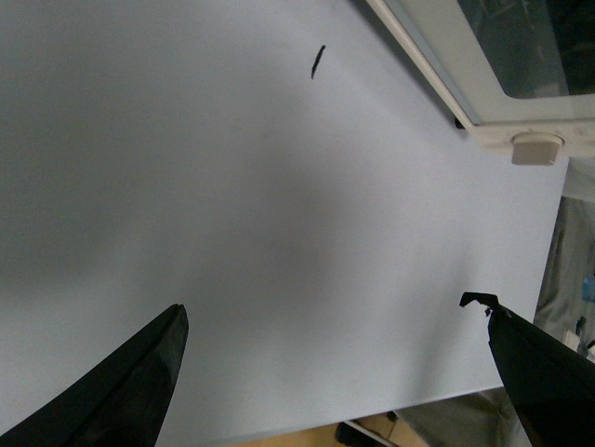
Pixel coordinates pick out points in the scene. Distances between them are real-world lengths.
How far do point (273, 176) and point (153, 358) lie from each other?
0.132m

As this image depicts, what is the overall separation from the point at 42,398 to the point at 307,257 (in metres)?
0.142

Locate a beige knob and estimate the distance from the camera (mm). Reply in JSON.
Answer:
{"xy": [536, 147], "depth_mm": 276}

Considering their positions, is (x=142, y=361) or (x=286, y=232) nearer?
(x=142, y=361)

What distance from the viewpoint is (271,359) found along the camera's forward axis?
217 mm

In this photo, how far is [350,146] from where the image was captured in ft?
0.789

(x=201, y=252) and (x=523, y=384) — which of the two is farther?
(x=201, y=252)

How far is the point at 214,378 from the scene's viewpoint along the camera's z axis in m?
0.190

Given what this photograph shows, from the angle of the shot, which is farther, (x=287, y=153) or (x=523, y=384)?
(x=287, y=153)

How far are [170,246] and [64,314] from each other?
47 millimetres

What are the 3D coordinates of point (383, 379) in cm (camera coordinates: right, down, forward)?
(7.3, 12.7, 31.3)

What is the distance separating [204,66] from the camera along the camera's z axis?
16.3cm

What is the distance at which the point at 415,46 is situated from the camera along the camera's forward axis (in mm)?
219

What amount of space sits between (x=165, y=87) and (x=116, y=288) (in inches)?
3.33

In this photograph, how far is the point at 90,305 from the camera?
14.4cm

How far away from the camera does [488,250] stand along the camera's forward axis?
17.67 inches

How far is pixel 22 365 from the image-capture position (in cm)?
13.1

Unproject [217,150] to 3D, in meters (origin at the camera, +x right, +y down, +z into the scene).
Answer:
(-0.037, -0.036, 0.173)
